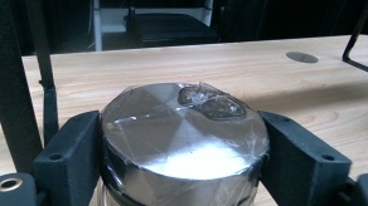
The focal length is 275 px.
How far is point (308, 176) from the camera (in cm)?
7.1
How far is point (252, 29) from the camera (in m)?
2.10
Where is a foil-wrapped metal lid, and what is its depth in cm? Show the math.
Pixel: (185, 144)
Endpoints: (106, 148), (267, 148)
Size in the image = 267 - 106 = 161 px
Actual size ~ 4.8 cm
Distance = focal length * actual size / size in the image = 275 * 4.8 / 161 = 8.2 cm
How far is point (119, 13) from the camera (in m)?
1.67
